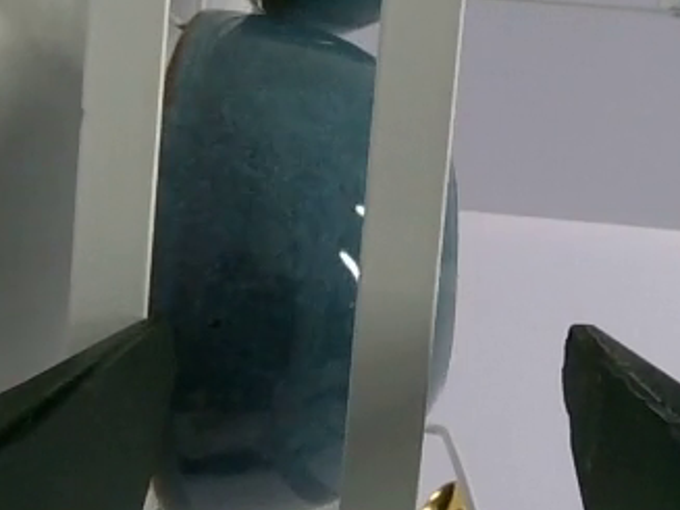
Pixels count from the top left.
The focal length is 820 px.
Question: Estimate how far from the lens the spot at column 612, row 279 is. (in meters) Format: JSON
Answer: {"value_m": 0.806}

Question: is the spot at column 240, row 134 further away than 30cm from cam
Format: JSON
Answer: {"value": false}

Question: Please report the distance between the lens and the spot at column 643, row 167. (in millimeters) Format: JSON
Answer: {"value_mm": 773}

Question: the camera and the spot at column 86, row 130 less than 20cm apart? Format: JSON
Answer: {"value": true}

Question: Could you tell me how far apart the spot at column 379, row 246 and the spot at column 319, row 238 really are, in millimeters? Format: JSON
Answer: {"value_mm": 25}

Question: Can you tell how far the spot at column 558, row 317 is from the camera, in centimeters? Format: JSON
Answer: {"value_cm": 77.8}

